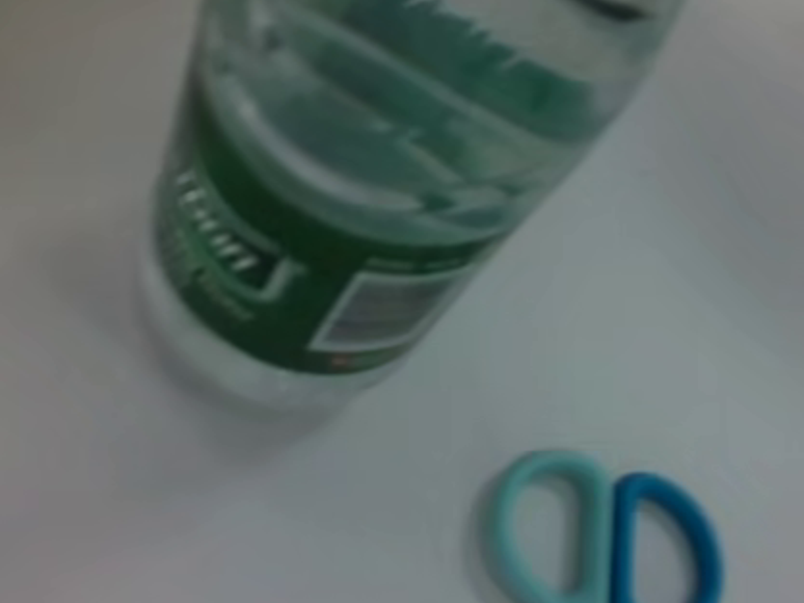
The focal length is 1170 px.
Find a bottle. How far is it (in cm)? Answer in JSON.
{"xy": [411, 124], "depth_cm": 14.9}
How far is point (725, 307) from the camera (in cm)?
28.9
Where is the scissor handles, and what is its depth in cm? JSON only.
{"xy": [612, 576], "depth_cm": 24.5}
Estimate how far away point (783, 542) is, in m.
0.266
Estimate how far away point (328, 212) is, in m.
0.166
